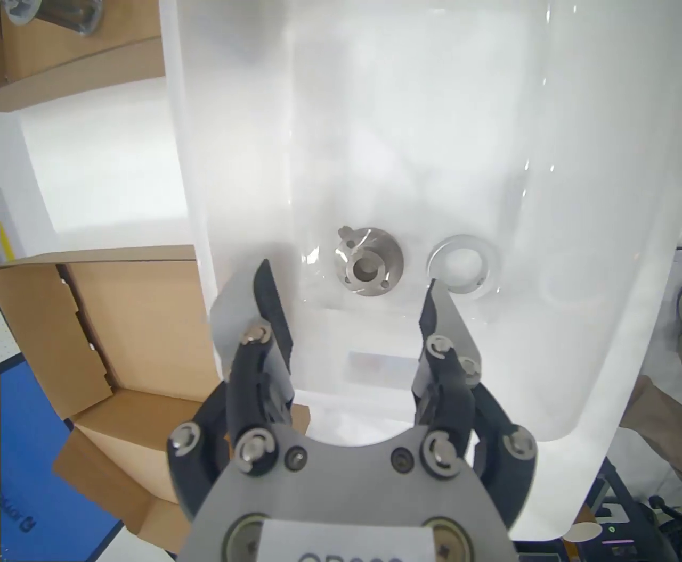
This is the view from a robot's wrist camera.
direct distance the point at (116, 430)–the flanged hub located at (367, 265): 13 in
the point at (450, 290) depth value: 8 in
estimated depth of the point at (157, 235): 9 in
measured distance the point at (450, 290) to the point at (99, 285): 14 in
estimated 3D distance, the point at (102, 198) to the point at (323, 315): 9 in
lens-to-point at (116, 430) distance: 11 in
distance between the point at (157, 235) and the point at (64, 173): 5 in
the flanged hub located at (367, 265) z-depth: 8 in
